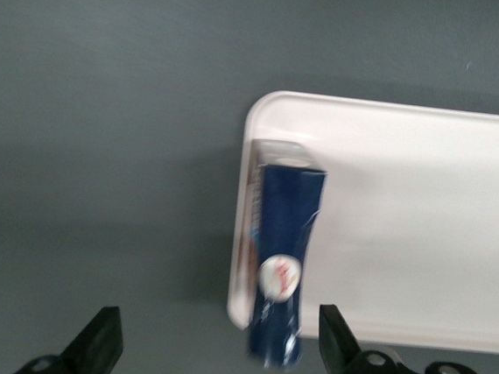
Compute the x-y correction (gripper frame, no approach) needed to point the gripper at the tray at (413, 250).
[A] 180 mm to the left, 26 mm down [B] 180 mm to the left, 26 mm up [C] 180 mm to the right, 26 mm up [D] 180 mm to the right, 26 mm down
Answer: D
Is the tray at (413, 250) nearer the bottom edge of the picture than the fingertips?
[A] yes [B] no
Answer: B
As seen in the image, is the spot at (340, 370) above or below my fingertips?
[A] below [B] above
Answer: A
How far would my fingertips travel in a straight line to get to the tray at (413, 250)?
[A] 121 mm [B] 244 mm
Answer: B
